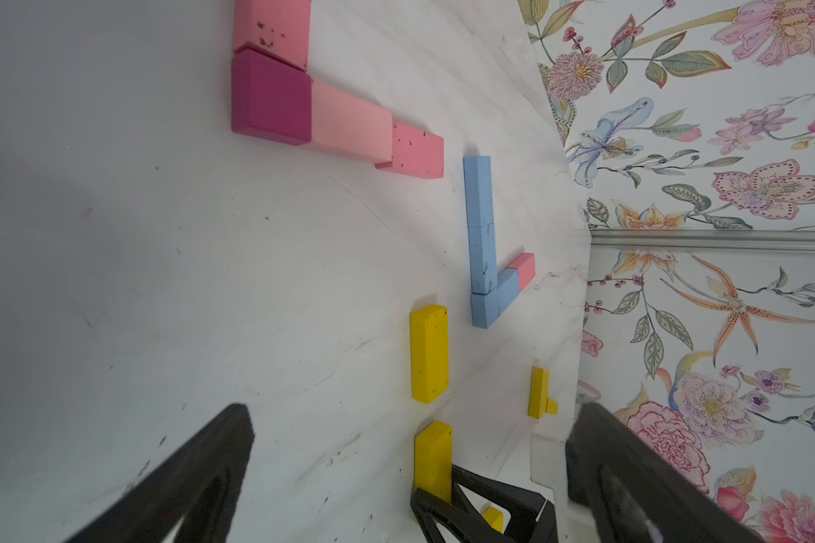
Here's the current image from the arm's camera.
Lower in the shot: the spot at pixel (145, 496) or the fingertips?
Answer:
the spot at pixel (145, 496)
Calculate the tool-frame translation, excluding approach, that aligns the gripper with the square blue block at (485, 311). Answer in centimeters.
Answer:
6.6 cm right, 11.9 cm down
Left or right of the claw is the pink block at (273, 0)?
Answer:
left
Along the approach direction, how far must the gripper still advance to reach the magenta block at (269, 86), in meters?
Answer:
0.092 m
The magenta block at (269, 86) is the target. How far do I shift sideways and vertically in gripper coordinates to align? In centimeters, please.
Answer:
6.1 cm left, 7.4 cm up
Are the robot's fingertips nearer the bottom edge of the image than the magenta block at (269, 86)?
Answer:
yes
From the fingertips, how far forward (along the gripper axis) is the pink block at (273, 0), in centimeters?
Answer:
10.8 cm
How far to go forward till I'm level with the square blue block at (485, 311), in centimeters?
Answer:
19.1 cm
